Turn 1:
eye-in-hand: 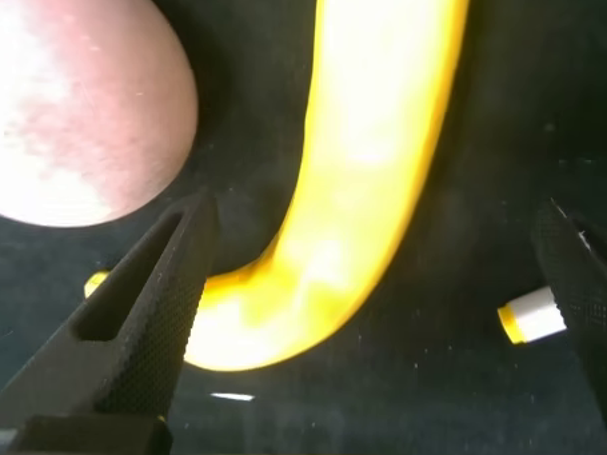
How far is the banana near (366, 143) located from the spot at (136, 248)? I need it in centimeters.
about 5.7 cm
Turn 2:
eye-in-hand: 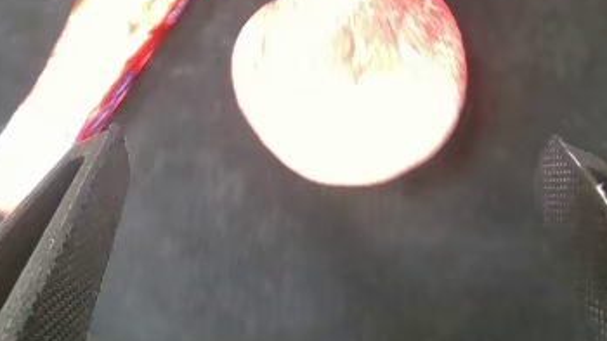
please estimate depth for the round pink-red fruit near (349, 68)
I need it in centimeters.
about 14.0 cm
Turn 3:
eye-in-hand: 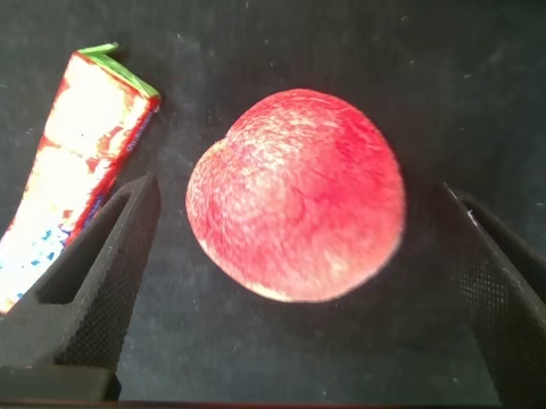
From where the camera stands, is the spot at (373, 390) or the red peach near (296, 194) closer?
the red peach near (296, 194)
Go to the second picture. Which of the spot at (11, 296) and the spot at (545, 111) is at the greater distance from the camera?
the spot at (545, 111)
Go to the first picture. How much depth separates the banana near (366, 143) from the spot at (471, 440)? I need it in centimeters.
about 10.2 cm
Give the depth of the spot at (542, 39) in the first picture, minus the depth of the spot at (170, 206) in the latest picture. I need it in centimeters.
-5.4 cm
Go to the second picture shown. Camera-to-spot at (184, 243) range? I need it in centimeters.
about 23.3 cm
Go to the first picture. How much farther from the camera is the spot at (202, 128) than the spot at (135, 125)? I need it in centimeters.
about 3.5 cm
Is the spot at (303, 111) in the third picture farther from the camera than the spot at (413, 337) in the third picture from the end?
no
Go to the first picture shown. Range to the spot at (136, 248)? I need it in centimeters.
about 10.1 cm
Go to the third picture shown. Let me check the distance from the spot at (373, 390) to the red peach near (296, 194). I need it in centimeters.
about 15.9 cm
